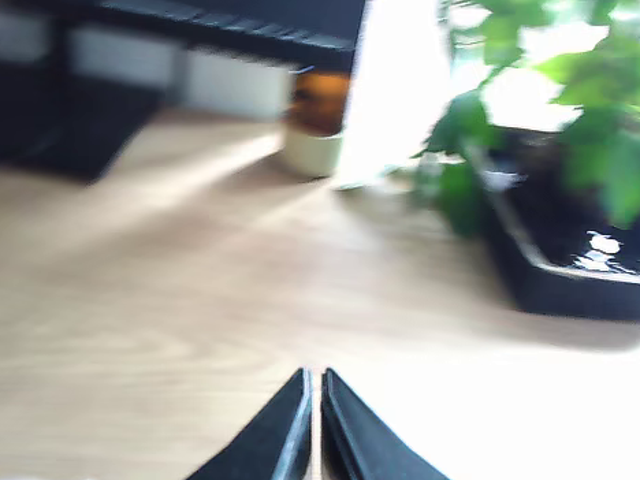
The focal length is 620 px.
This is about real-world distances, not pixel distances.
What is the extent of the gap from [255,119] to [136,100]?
0.11 meters

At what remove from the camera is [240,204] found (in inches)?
18.94

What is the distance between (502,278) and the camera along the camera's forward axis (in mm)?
451

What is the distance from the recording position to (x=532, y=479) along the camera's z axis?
31.6 cm

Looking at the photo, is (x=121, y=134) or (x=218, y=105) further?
(x=218, y=105)

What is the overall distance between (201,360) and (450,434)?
142mm

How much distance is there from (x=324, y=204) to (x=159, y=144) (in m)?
0.16

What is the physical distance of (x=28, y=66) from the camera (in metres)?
0.60

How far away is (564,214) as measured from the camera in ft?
1.51

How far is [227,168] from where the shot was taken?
1.717ft

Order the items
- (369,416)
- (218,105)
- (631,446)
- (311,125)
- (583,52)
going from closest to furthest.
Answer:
(369,416)
(631,446)
(583,52)
(311,125)
(218,105)

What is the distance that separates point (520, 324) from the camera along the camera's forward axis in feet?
1.36

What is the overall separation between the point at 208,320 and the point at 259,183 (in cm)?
16.8

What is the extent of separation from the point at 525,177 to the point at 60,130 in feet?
1.23

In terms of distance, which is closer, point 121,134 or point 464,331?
point 464,331

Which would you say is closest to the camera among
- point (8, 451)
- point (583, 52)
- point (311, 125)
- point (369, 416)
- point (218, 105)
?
point (369, 416)

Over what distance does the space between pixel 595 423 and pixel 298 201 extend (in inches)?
10.34

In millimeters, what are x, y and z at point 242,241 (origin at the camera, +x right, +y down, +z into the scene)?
(-56, 1, 443)

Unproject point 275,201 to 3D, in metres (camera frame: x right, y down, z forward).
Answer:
(-0.035, -0.030, 0.493)

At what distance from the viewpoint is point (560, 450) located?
0.33 m

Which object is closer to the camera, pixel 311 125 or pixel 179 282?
pixel 179 282

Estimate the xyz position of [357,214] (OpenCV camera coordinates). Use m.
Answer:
(0.030, -0.021, 0.496)

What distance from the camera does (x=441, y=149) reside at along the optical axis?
1.607 ft
